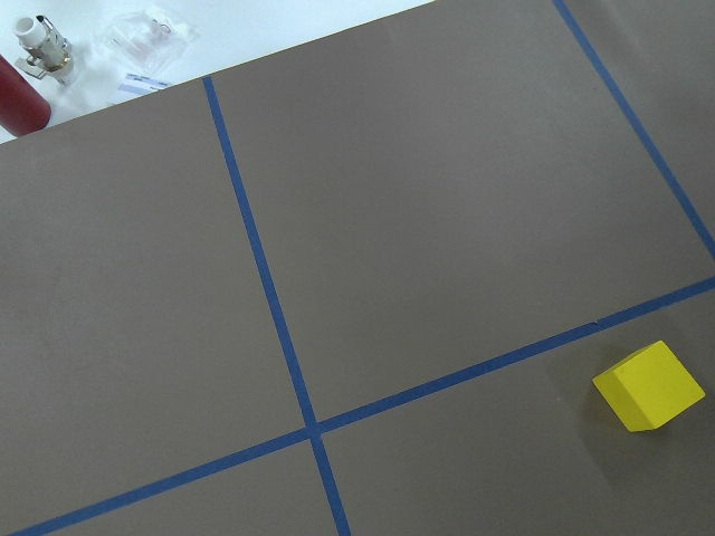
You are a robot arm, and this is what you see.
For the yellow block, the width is 66 millimetres.
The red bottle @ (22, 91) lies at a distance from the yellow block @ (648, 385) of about 720 millimetres.
